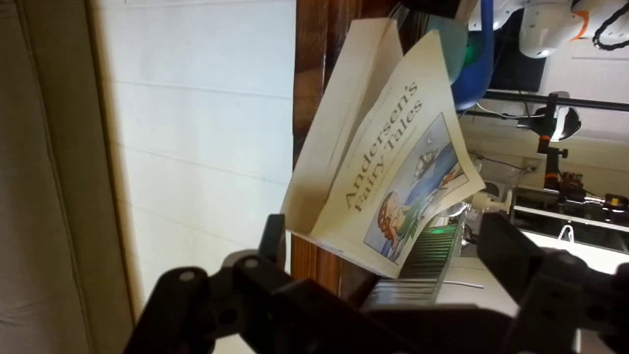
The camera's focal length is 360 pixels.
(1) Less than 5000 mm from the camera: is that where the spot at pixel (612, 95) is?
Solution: Yep
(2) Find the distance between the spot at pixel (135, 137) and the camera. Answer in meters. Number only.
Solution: 0.442
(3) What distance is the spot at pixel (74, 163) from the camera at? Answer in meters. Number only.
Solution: 0.421
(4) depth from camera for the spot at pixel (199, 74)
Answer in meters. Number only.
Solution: 0.370
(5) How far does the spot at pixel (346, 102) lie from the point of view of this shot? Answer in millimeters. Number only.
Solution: 206
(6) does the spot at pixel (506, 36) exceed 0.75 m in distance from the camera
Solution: Yep
